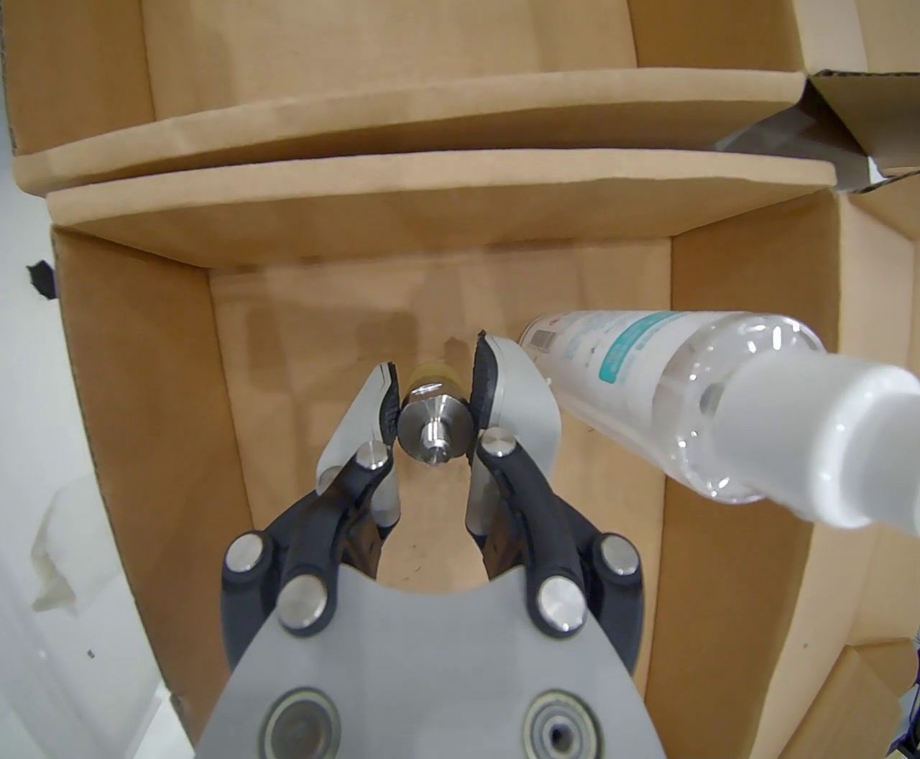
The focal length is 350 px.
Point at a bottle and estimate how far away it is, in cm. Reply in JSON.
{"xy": [739, 404], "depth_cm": 5.6}
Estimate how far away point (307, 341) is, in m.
0.145
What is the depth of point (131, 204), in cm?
7.4
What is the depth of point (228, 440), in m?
0.142
